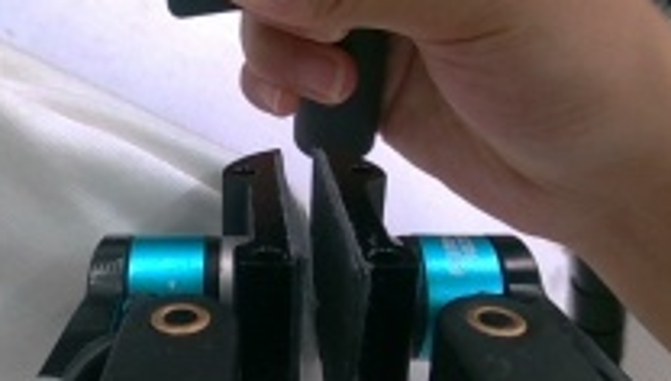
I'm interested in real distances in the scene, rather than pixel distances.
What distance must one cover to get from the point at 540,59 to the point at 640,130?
0.100 feet

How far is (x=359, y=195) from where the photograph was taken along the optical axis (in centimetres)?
10.0

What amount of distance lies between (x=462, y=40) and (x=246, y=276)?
87mm

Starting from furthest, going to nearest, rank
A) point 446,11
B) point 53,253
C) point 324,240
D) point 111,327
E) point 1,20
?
point 1,20 > point 53,253 > point 446,11 > point 324,240 > point 111,327

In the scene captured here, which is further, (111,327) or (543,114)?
(543,114)

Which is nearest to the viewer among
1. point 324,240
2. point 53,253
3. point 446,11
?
point 324,240

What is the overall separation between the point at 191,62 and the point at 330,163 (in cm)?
18.3

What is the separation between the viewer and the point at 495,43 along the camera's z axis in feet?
0.495

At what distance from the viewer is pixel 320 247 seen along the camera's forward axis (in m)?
0.112

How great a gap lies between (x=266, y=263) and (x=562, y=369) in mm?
35

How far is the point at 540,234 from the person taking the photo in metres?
0.197

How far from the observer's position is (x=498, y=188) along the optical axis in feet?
0.626

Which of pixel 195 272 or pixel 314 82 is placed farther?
pixel 314 82

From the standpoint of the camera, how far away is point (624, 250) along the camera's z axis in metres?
0.188

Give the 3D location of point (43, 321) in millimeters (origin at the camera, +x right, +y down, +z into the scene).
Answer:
(-71, 32, 162)

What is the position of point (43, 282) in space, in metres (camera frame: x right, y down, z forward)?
(-0.072, 0.023, 0.164)

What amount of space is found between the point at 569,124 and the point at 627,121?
1.2 centimetres

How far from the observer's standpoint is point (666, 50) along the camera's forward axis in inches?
6.35

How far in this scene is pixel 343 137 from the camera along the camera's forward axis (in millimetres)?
197

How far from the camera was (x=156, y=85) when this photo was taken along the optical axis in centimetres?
25.9

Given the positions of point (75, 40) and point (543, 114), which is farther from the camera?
point (75, 40)

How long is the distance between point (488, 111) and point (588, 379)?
0.332 ft

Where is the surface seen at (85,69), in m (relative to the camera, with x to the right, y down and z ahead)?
(-0.089, -0.043, 0.241)
